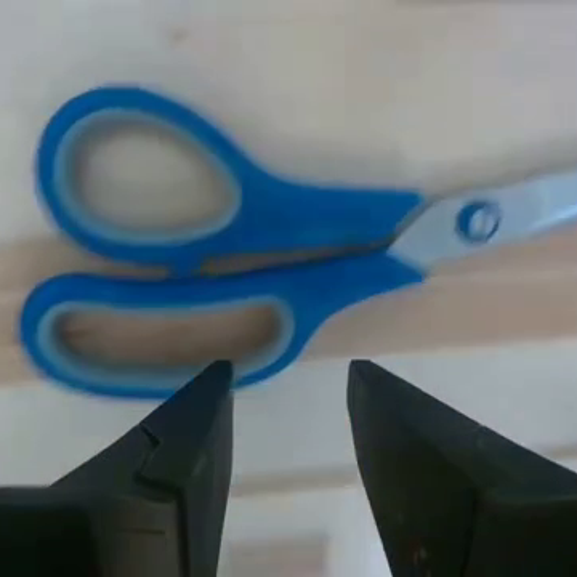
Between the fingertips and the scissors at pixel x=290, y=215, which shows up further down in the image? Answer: The fingertips
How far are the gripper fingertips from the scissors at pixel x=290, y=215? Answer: Around 4.3 centimeters
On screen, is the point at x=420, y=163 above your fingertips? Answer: Yes
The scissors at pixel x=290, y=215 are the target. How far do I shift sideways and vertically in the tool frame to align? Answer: Right by 0.1 centimeters / up by 2.8 centimeters
